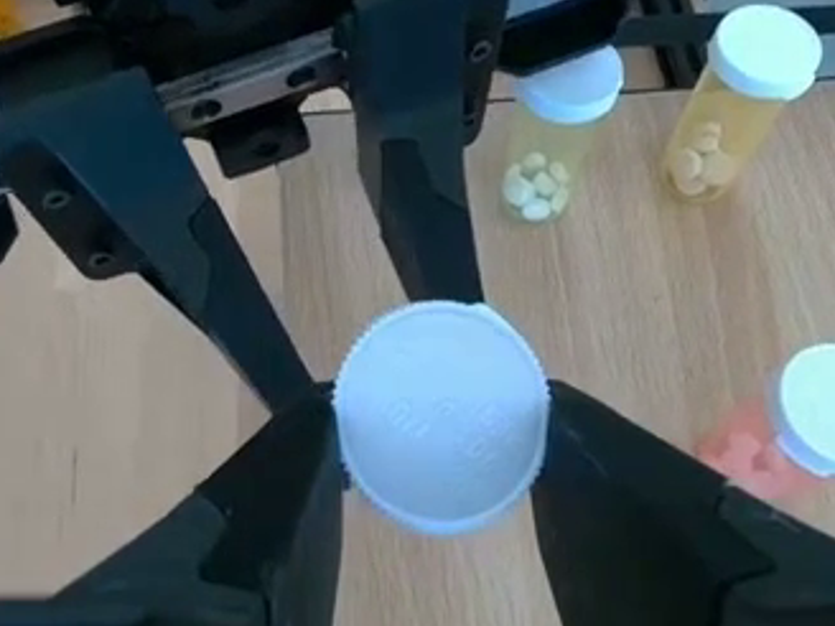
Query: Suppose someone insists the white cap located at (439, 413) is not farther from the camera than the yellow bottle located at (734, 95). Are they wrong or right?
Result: right
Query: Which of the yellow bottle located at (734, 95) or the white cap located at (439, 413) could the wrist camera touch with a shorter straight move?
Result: the white cap
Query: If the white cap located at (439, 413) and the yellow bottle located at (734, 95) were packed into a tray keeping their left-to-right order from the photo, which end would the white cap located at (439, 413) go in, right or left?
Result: left
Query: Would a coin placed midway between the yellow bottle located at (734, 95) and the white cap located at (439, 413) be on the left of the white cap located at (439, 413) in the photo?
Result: no
